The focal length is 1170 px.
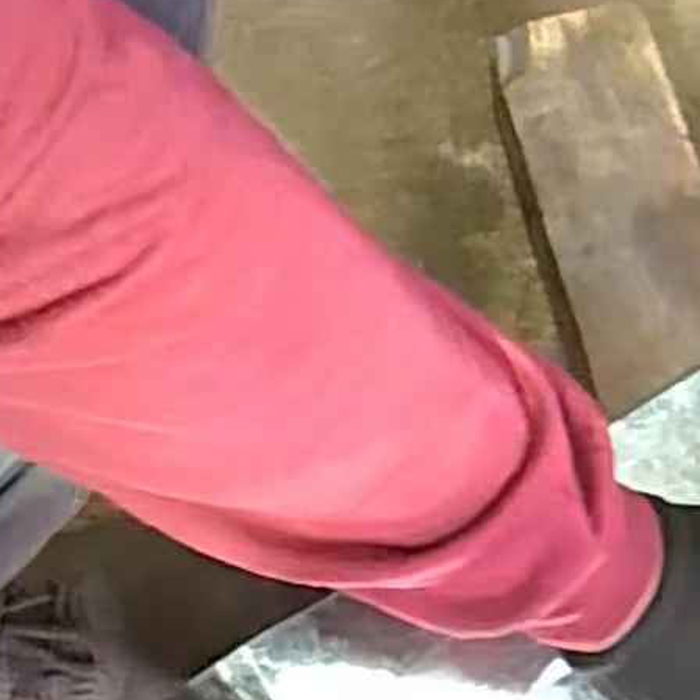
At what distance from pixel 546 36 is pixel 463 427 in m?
0.36

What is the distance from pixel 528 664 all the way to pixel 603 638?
4.96 inches

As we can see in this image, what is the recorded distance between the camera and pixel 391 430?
333 mm

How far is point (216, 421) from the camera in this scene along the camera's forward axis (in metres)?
0.31

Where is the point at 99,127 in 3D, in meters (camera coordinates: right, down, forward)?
(-0.053, -0.047, 0.265)

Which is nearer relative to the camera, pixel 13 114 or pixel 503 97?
pixel 13 114

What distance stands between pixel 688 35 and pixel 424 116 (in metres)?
0.18

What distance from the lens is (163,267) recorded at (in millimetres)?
279

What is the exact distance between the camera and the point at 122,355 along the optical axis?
289mm

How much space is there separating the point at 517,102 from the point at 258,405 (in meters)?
0.36

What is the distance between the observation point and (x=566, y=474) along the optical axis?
14.03 inches

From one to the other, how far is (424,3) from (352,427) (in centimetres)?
55.1

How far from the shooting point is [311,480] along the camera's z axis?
13.14 inches

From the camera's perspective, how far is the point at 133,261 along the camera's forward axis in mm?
276

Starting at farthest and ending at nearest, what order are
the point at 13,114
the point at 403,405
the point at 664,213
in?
the point at 664,213
the point at 403,405
the point at 13,114

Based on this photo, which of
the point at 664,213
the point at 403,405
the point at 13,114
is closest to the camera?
the point at 13,114

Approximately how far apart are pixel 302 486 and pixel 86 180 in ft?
0.36

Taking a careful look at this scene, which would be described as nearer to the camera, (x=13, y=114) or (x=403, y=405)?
(x=13, y=114)

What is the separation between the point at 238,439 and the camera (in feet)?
1.04

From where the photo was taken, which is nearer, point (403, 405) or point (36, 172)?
point (36, 172)

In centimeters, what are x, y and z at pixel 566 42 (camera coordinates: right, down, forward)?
(11.7, -16.4, 63.4)

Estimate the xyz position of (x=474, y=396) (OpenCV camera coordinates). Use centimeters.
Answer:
(3.7, 1.4, 34.8)

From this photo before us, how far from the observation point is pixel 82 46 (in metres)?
0.26
